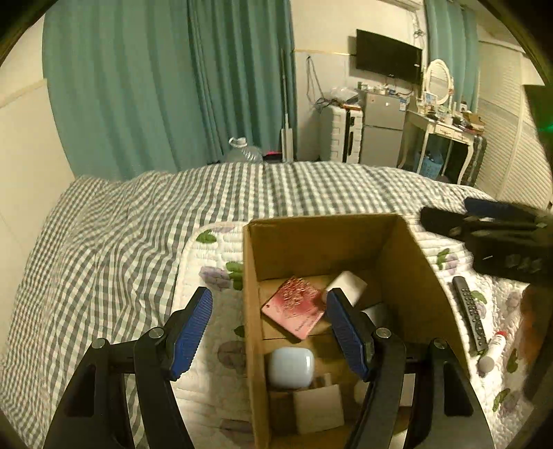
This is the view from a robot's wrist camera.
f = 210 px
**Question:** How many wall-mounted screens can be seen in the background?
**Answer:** There is one screen on the wall.

**Question:** Next: the pink card near x=297, y=307 or the cardboard box near x=408, y=263, which is closer to the camera?
**Answer:** The cardboard box.

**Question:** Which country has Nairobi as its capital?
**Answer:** Kenya

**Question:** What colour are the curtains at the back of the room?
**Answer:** The curtains are a greenish teal.

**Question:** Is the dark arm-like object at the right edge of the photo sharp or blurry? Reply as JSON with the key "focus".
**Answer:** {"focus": "blurry"}

